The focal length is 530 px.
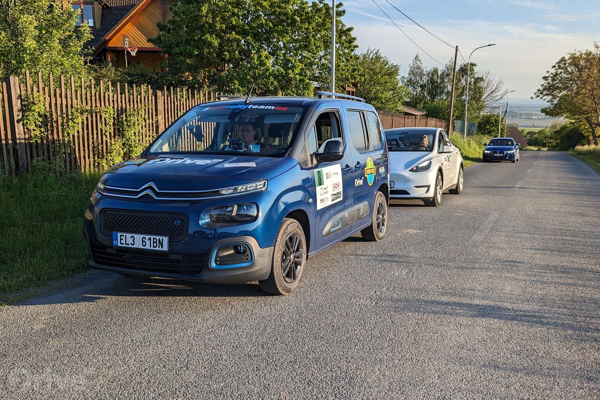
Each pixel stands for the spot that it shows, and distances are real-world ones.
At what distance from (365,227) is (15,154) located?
18.2 feet

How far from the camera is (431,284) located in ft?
17.9

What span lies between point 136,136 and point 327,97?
17.1ft

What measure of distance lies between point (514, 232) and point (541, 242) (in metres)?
0.72

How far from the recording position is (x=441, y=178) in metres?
11.6

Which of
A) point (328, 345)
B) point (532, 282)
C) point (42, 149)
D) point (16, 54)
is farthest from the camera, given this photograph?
point (16, 54)

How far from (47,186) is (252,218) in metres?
5.12

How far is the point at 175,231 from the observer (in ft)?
14.3

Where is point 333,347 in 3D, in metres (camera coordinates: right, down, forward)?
(0.24, 1.07, 3.82)

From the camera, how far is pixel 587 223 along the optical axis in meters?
9.30

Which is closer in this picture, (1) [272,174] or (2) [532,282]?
(1) [272,174]

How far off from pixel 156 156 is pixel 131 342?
224cm

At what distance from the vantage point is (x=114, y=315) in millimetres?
4418

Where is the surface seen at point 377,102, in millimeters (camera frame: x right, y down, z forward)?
(5785, -7287, 39719)

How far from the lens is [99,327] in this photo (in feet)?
13.5

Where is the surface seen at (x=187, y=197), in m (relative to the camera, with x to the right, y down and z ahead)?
(-0.94, -0.02, 4.41)

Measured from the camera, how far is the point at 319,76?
24.7m

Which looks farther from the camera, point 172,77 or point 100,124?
point 172,77

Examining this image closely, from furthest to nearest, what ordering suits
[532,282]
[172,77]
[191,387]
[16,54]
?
[172,77] → [16,54] → [532,282] → [191,387]

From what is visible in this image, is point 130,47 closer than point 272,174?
No

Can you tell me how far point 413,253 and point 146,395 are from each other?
14.6ft

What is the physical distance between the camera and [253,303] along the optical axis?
188 inches

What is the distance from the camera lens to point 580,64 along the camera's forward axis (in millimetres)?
56812
